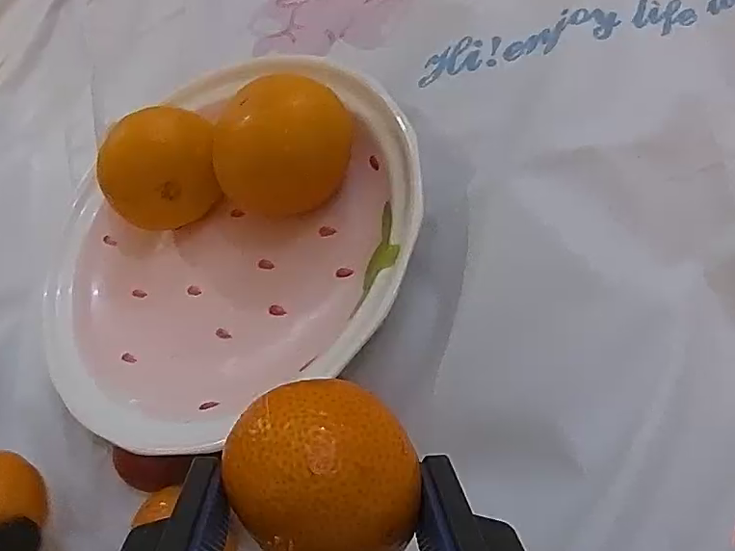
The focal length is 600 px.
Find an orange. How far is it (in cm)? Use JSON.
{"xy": [321, 471], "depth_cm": 10.3}
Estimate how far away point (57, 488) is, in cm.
26.3
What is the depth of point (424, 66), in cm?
25.1
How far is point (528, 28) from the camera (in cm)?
23.0
